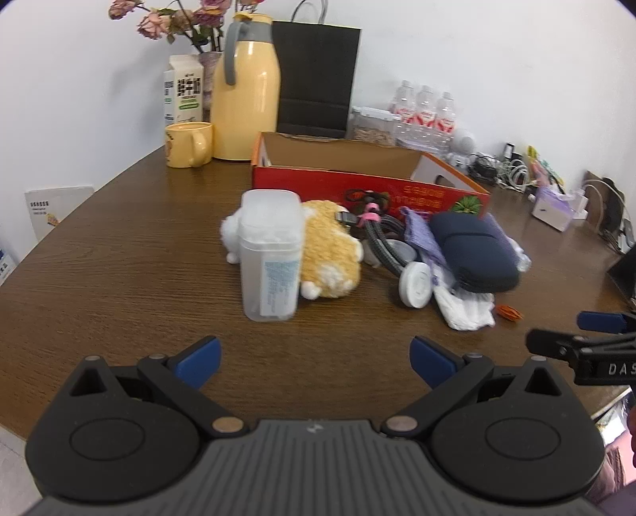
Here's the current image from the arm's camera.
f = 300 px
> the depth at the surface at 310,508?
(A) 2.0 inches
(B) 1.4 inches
(B) 1.4 inches
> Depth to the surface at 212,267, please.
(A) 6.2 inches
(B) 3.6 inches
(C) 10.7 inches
(C) 10.7 inches
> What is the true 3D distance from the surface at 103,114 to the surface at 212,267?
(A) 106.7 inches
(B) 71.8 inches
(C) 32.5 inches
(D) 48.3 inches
(C) 32.5 inches
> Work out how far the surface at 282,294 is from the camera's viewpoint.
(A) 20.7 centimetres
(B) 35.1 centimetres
(A) 20.7 centimetres
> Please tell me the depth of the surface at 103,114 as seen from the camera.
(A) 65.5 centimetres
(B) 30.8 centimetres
(A) 65.5 centimetres
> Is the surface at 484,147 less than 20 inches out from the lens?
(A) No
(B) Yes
(A) No
